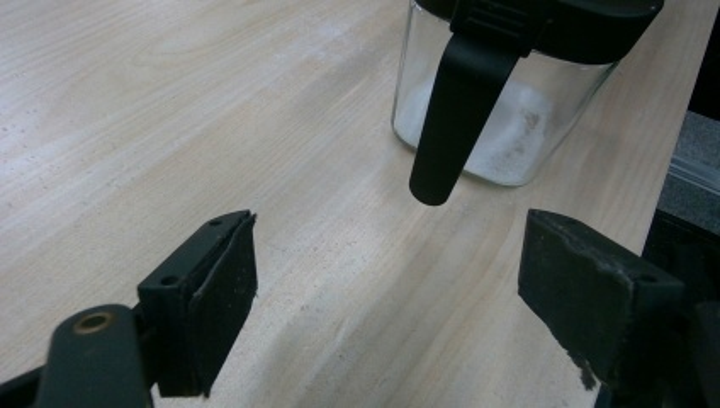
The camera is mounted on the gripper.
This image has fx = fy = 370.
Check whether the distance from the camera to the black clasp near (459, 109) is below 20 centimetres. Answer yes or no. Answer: yes
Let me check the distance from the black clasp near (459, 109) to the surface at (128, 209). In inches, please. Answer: 5.3
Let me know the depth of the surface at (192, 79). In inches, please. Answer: 7.7
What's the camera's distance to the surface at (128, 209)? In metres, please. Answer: 0.149
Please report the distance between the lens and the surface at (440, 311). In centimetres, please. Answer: 13.4
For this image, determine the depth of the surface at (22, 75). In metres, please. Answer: 0.189
